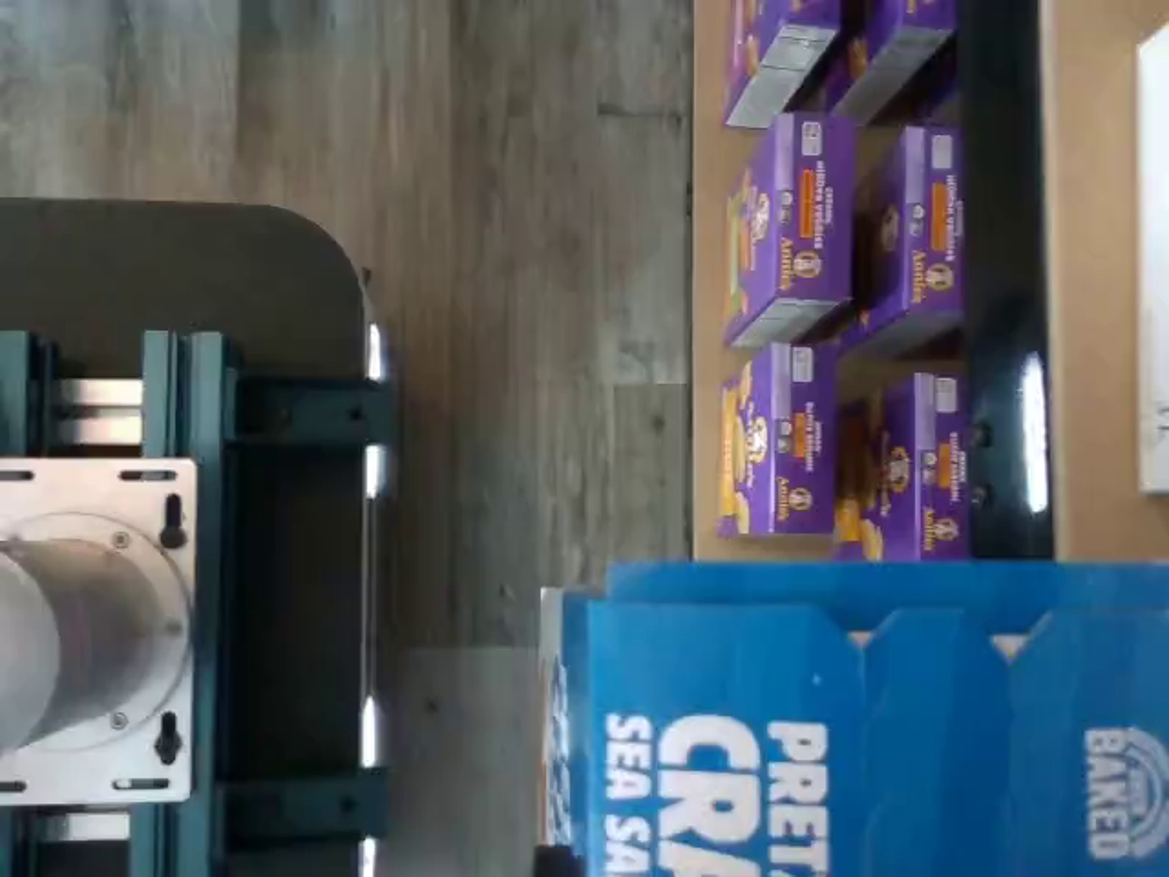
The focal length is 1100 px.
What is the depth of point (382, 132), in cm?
105.6
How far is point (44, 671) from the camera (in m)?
0.451
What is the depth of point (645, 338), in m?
1.060
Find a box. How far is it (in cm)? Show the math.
Pixel: (780, 428)
Edge pixels: (776, 535), (783, 343)
Span in pixels = sqrt((783 - 776)**2 + (535 - 343)**2) = 192 px
True span ~ 13.8 cm
Depth = focal length * true span / span in pixels = 1100 * 13.8 / 192 = 79.1 cm
